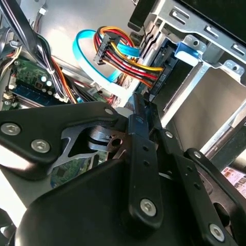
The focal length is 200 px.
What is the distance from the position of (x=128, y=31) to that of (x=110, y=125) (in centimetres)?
21.6

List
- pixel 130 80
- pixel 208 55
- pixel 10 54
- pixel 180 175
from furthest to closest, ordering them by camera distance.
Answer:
pixel 10 54 → pixel 130 80 → pixel 208 55 → pixel 180 175

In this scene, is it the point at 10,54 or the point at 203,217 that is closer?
the point at 203,217

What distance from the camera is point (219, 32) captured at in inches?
4.83

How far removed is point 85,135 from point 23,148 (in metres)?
0.042

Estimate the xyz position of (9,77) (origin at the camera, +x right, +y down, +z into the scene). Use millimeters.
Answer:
(-173, -69, 309)

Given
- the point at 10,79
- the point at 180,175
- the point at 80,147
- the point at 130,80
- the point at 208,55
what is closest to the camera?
the point at 180,175

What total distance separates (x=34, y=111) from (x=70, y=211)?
4.5 cm

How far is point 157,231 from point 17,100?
0.313m

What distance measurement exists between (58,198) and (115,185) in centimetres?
2.2

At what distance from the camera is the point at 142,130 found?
110 mm

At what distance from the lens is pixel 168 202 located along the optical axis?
78 millimetres

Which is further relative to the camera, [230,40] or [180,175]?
[230,40]

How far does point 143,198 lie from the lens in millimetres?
66

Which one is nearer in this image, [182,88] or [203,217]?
[203,217]

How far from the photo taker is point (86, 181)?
0.072 meters

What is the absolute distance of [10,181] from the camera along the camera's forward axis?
67 mm

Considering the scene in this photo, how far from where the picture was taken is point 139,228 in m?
0.060

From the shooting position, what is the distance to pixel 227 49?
0.419ft

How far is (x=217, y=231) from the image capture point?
0.216ft

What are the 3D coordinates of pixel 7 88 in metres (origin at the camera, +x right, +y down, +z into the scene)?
(-0.167, -0.050, 0.294)

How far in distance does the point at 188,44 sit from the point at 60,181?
0.369 metres

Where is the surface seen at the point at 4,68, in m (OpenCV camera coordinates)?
(-0.169, -0.078, 0.291)
